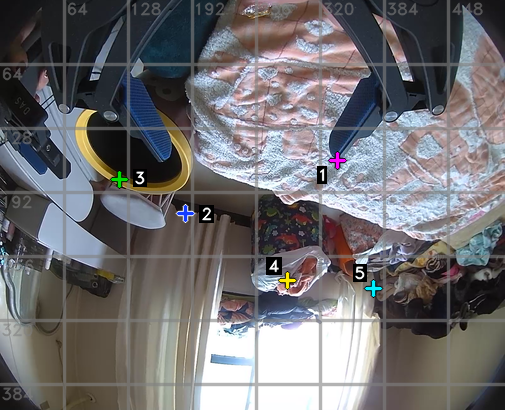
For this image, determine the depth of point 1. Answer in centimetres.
30.0 centimetres
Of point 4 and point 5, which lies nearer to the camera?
Point 4
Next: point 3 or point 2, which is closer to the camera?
Point 3
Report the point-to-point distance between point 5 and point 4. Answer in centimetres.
99.4 centimetres
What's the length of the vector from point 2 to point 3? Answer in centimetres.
107.0 centimetres
